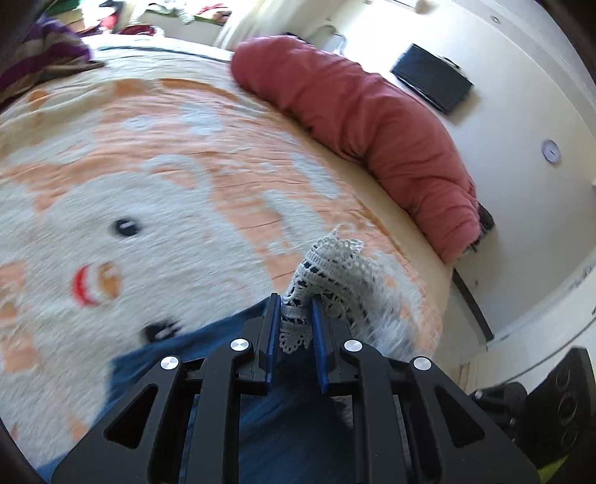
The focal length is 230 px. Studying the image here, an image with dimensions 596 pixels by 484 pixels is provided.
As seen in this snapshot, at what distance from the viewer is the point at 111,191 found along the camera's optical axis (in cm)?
19.1

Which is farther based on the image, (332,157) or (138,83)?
(332,157)

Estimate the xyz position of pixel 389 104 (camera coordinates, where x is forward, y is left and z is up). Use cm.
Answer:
(48.5, -24.6, 37.2)

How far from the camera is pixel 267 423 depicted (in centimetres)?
13.5

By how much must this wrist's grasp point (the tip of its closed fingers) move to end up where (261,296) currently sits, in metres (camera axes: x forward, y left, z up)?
(0.096, 0.035, -0.017)

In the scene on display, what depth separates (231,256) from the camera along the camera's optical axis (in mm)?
239

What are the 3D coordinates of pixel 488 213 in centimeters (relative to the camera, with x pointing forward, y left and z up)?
(158.2, -182.1, 30.3)

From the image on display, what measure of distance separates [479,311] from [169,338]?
273.1cm

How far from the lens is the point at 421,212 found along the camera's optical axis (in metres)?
0.62

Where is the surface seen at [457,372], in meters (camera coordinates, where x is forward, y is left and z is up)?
(1.282, -1.291, -1.018)

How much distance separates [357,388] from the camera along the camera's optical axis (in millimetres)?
61

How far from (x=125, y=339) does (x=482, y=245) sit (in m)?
2.55

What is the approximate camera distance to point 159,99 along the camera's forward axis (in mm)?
341

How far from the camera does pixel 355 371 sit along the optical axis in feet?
0.22

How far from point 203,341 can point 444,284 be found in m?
0.58

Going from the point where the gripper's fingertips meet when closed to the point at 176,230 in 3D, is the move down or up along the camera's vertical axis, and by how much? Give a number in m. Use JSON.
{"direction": "up", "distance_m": 0.051}

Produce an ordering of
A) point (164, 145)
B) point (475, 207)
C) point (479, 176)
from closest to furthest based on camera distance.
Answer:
point (164, 145), point (475, 207), point (479, 176)

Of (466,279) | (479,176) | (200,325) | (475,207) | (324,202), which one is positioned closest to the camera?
(200,325)

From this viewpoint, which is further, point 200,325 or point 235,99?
point 235,99

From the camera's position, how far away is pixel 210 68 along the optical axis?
2.148ft

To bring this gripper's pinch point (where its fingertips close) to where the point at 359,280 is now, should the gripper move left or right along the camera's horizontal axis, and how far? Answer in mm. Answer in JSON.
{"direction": "right", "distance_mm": 34}

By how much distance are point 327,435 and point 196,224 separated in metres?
0.25

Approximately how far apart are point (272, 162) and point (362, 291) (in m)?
0.36

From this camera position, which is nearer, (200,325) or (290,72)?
(200,325)

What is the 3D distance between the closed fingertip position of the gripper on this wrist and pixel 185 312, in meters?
0.10

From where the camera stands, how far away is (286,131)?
1.808ft

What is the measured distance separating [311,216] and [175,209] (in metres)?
0.21
